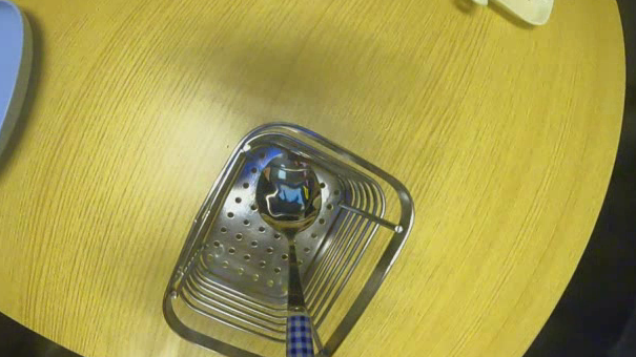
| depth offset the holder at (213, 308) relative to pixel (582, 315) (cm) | -6.7 |
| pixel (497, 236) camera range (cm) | 26.5 |
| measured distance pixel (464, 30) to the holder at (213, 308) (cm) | 33.3 |
